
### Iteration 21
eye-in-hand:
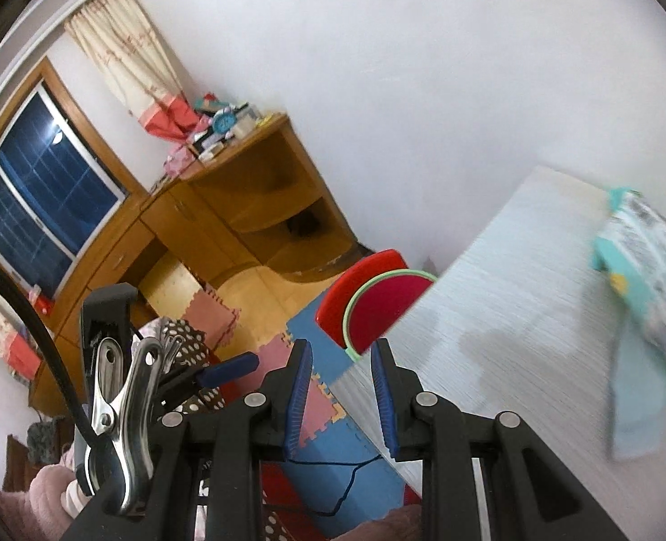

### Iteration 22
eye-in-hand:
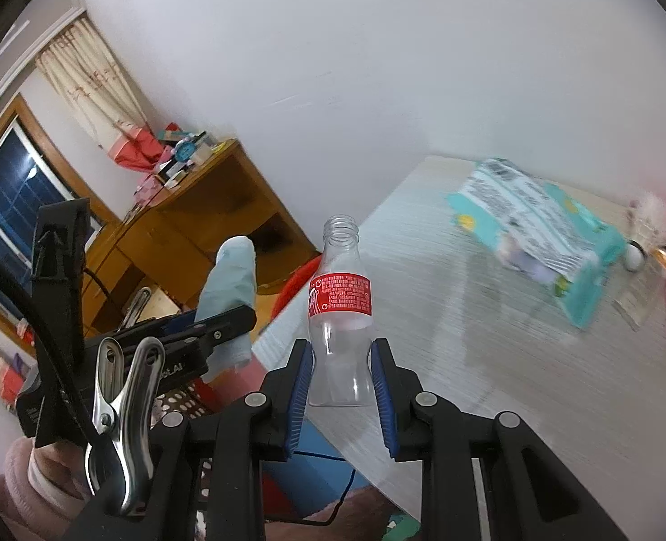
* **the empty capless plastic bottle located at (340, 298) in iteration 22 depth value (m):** 0.13
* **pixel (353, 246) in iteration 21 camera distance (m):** 1.28
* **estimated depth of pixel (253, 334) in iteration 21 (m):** 1.36
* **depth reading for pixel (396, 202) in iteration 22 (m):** 0.35
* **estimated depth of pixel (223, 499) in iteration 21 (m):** 0.04
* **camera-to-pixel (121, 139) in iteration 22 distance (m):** 1.14
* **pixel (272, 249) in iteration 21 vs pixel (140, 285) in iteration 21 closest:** pixel (272, 249) in iteration 21
